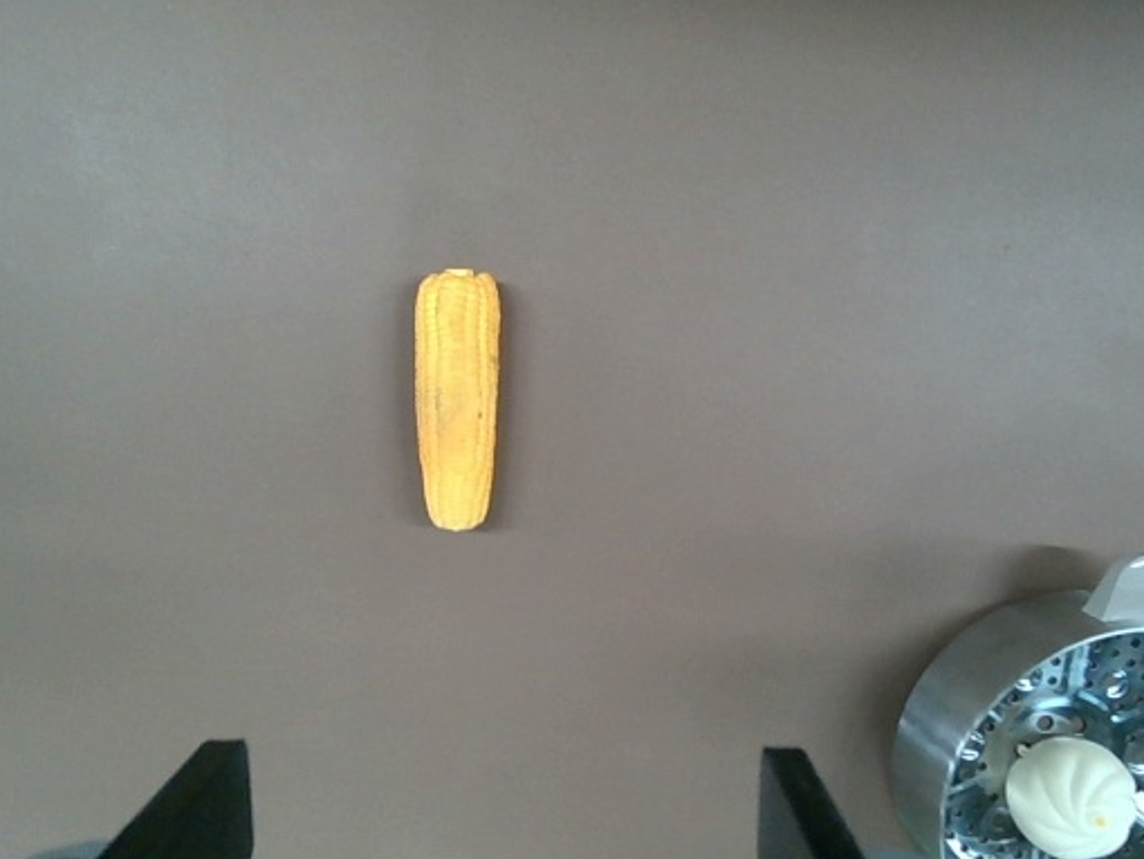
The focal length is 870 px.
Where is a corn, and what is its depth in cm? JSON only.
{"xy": [458, 301], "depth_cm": 50.2}
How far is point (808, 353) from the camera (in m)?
0.557
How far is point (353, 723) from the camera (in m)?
0.584
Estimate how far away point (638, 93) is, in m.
0.531
